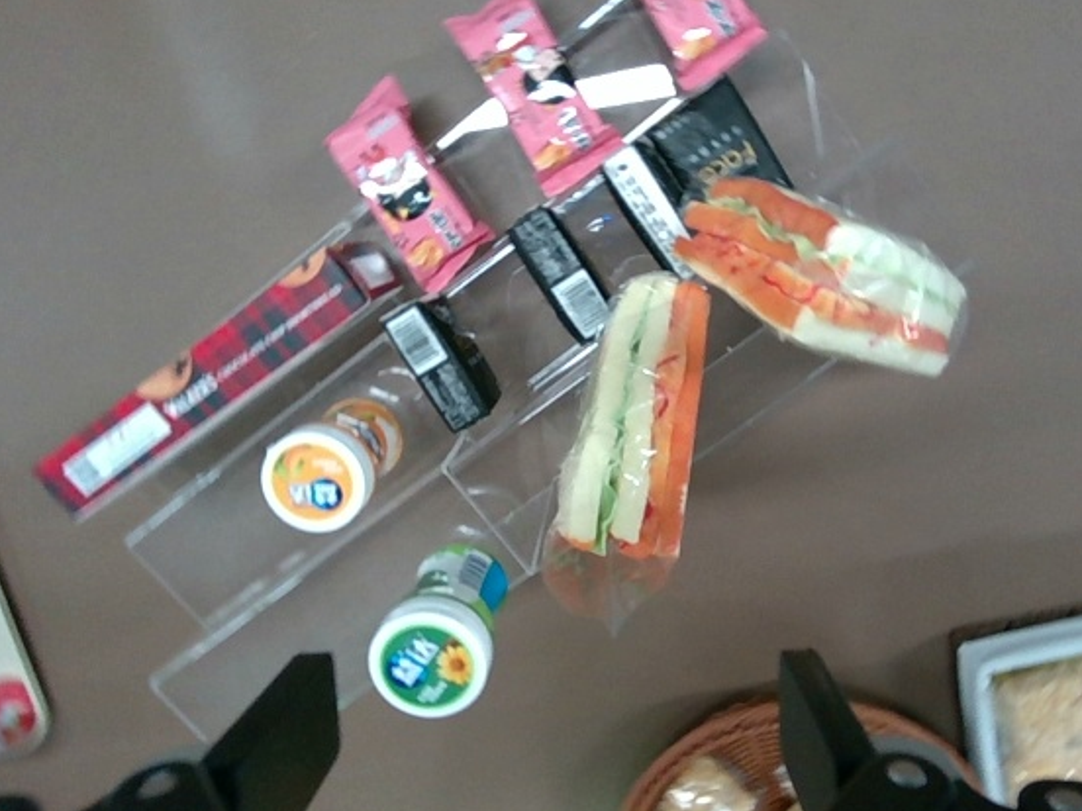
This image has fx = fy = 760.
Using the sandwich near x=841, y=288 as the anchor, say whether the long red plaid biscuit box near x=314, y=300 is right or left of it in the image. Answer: Left.
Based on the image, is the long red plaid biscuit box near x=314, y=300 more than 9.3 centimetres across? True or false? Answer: False.
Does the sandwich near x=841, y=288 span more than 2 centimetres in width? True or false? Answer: True.
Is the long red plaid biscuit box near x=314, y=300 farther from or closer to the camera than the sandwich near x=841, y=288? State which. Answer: Farther.
